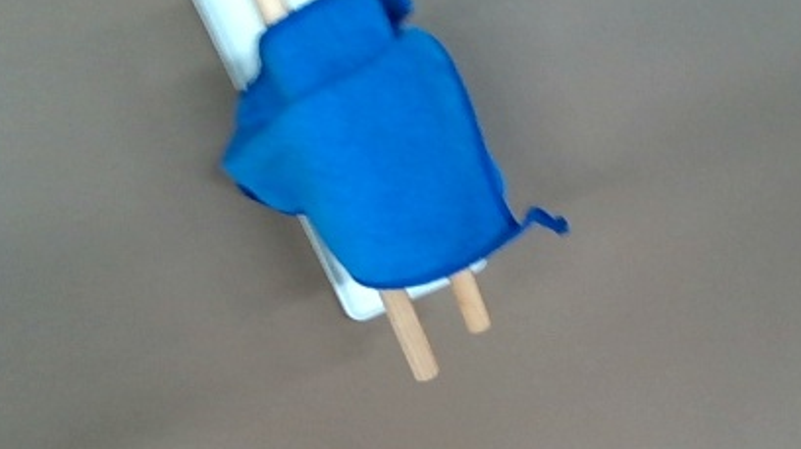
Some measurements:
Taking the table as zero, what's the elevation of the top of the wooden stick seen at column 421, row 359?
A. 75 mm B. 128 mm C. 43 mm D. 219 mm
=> B. 128 mm
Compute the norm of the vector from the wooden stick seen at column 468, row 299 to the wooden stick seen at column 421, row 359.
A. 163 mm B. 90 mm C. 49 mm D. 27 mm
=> C. 49 mm
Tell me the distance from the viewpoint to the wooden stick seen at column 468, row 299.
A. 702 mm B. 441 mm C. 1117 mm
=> B. 441 mm
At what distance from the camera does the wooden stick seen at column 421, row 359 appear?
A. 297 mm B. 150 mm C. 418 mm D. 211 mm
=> C. 418 mm
